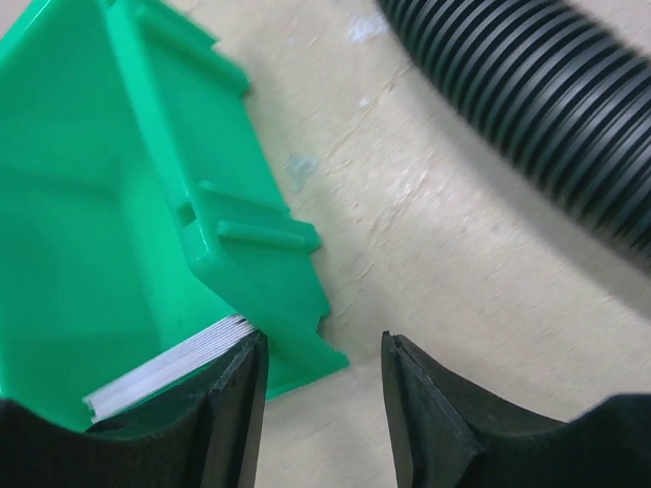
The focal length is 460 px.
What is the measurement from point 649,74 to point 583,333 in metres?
0.082

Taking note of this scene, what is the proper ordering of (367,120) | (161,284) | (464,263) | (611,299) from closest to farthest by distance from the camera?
(611,299) → (464,263) → (367,120) → (161,284)

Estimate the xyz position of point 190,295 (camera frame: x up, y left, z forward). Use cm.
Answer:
(-2.6, 6.8, 23.2)

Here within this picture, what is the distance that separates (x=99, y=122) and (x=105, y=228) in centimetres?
5.6

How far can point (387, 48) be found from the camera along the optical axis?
0.643 feet

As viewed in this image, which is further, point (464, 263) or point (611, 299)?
point (464, 263)

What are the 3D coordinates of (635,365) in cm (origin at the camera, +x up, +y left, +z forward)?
(-3.9, -9.9, 14.2)

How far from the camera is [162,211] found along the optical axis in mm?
247

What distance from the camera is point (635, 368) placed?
14.2cm

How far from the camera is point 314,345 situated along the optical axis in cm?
15.9

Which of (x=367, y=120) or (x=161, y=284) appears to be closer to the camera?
(x=367, y=120)

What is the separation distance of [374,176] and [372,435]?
4.17 inches

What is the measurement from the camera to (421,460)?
0.331ft

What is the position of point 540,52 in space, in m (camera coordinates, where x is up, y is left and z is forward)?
(0.052, -0.059, 0.123)

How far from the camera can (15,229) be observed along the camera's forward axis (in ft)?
0.685

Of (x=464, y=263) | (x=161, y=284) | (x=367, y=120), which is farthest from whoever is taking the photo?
(x=161, y=284)

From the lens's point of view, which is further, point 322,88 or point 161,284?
point 161,284

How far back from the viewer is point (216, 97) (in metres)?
0.196

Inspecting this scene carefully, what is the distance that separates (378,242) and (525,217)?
5.7cm

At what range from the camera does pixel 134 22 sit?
160 mm

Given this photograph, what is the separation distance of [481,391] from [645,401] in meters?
0.059

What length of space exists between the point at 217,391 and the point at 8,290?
0.150m

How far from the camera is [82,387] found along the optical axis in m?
0.194
